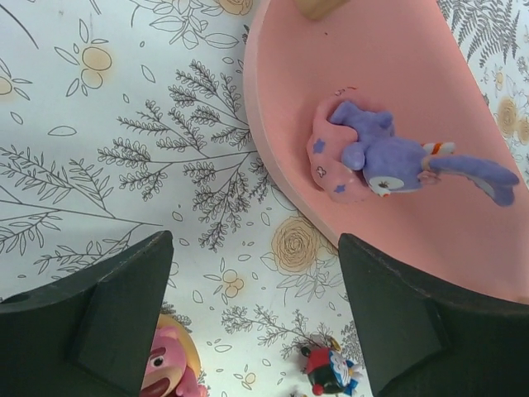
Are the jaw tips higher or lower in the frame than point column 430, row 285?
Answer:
higher
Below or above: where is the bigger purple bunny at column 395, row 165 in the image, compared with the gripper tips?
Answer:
above
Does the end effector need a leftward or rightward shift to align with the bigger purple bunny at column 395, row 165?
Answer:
right
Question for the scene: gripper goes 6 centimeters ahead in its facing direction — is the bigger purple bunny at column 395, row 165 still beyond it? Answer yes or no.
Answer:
no
